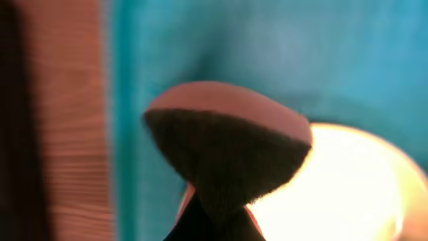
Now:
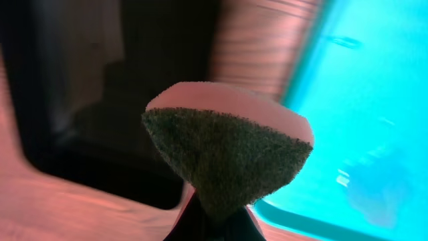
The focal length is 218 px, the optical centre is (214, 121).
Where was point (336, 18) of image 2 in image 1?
[138, 70]
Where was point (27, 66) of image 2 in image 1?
out of view
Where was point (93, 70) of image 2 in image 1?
out of view
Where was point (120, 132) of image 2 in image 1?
out of view
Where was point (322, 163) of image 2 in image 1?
hidden
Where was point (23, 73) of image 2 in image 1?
out of view
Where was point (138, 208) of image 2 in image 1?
out of view
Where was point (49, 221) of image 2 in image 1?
out of view
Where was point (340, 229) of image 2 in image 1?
out of view
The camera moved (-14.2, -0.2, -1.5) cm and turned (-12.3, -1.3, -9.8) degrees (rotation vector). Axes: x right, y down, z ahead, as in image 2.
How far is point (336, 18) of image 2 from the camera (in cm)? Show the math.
Match in image 1: (138, 70)
Lens distortion: small
Without the rotation = (138, 70) rotated by (12.3, 1.3, 9.8) degrees = (152, 5)
Shift in x = 152 − 336 = -184 px
Pixels from centre = 152 − 214 = -62 px
Depth = (focal length × move right − pixels from centre × move ahead) ÷ shift = (218 × (-14.2) − (-62) × (-1.5)) ÷ (-184) = (-3095.6 − 93) ÷ (-184) = -3188.6 ÷ (-184) = 17.3 cm
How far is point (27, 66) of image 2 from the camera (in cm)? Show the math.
Match in image 1: out of view, so can't triangulate
Depth by eye ≈ 20.4 cm
